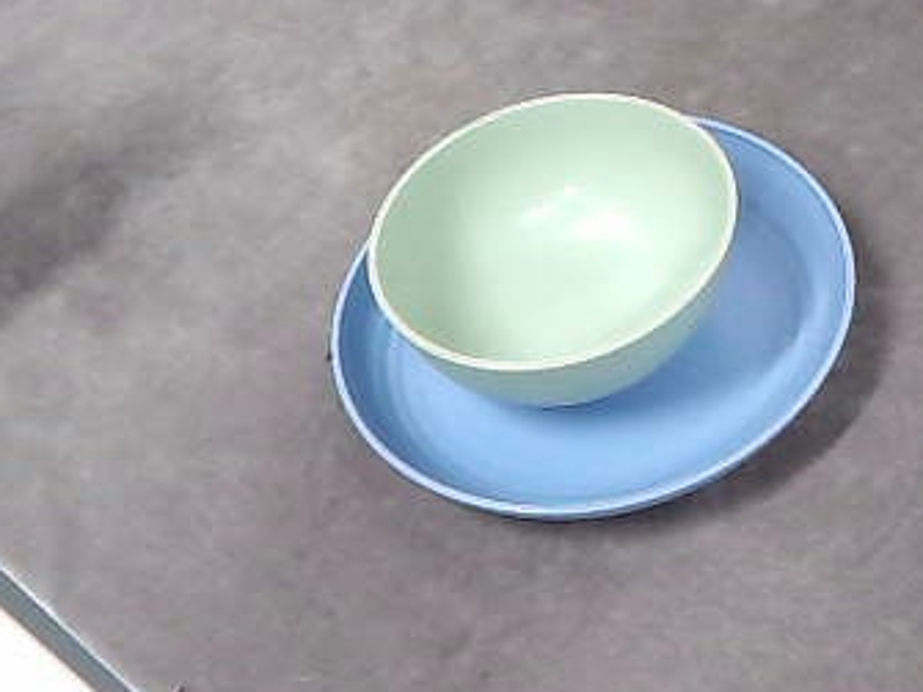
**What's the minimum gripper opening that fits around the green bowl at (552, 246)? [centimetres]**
~13.2 centimetres

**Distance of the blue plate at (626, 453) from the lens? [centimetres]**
~44.7 centimetres

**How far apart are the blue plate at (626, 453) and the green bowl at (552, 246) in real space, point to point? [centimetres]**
~10.4 centimetres

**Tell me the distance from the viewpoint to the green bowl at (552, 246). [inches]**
~19.8 inches

